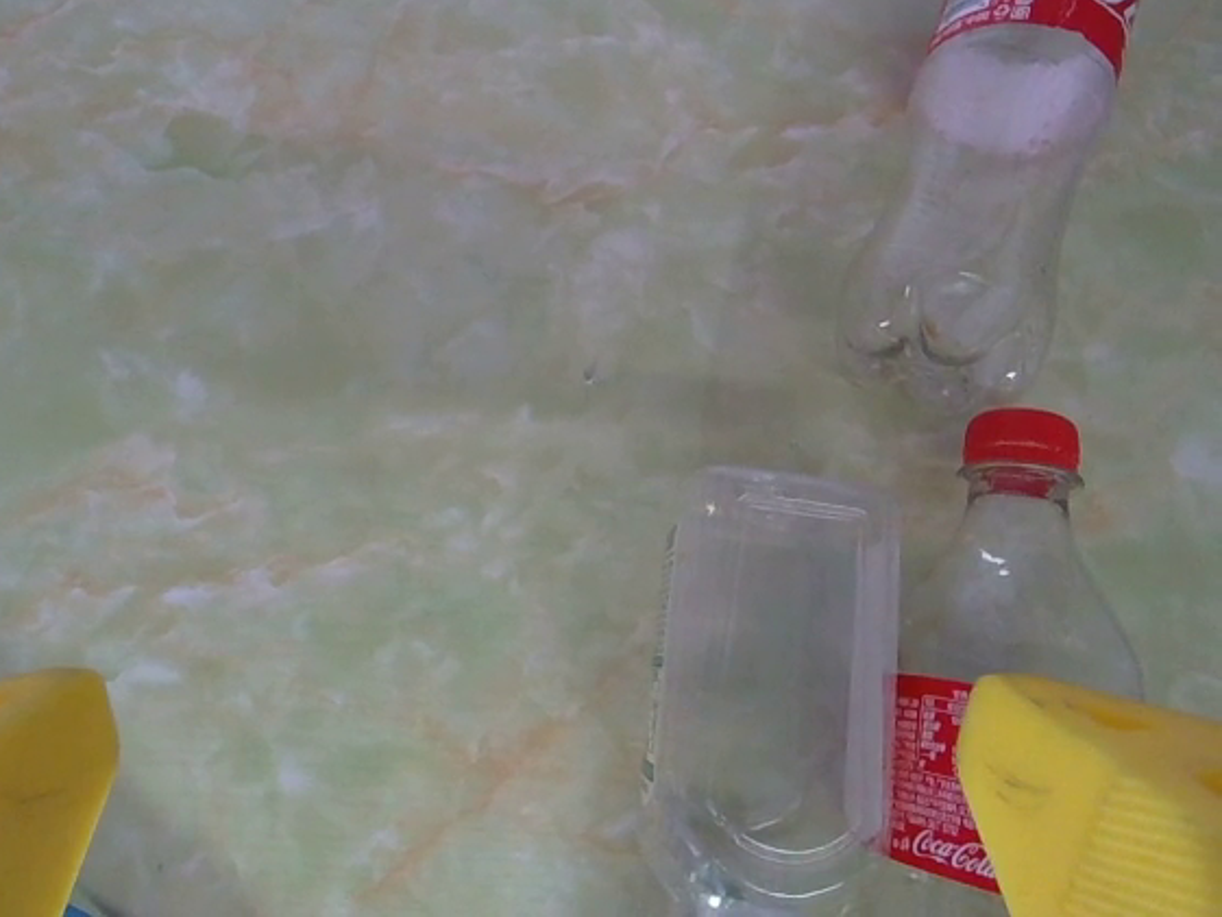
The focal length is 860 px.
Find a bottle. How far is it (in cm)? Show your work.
Location: (948, 297)
Edge pixels: (912, 111), (1084, 157)
Span in pixels = √((1084 - 912)² + (157 - 111)²) = 178 px
Actual span ≈ 5.5 cm
Distance from the camera = focal length · actual span / span in pixels = 860 · 5.5 / 178 = 26.6 cm
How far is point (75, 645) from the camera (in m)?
0.27
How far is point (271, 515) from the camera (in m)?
0.28
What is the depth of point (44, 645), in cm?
26.7
